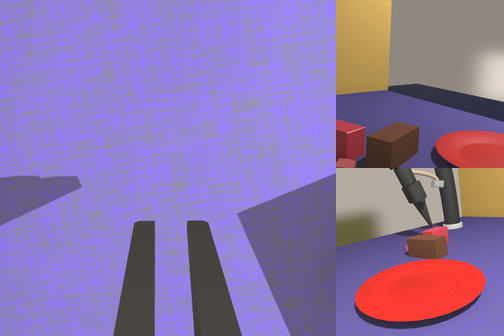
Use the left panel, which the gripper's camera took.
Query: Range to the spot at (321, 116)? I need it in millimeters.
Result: Depth: 175mm.
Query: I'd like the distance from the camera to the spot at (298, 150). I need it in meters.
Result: 0.178m, roughly.
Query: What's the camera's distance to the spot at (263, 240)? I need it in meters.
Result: I'd estimate 0.185m.
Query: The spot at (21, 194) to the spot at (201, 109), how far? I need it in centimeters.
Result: Estimated: 8.6cm.
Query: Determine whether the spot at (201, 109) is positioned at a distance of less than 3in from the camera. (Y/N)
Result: N
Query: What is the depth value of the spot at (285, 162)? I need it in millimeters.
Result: It's roughly 179mm from the lens.
